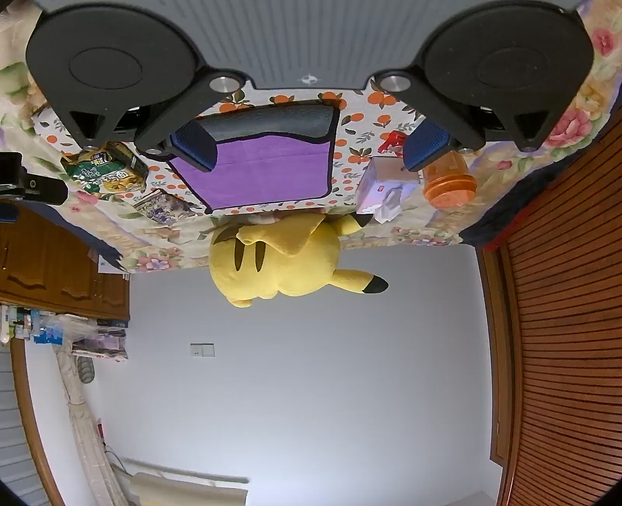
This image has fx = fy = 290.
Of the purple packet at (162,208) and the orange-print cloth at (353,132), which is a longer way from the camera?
the purple packet

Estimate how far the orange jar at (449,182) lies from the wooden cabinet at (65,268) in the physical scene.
about 1751 millimeters

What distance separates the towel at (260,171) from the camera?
about 536 millimeters

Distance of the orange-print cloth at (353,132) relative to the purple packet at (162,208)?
about 437 millimeters

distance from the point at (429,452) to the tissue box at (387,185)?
about 2005 millimeters

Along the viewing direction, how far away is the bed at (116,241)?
about 876 millimeters

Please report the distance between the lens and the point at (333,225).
about 874 millimeters

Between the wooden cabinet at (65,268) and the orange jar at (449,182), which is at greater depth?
the wooden cabinet

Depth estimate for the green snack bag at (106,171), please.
about 392 millimeters

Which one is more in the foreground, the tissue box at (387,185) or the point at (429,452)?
the tissue box at (387,185)

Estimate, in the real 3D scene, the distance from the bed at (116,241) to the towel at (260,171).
about 704 millimeters

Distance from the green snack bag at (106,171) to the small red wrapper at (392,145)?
about 492 millimeters

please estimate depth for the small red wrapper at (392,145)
about 466 millimeters

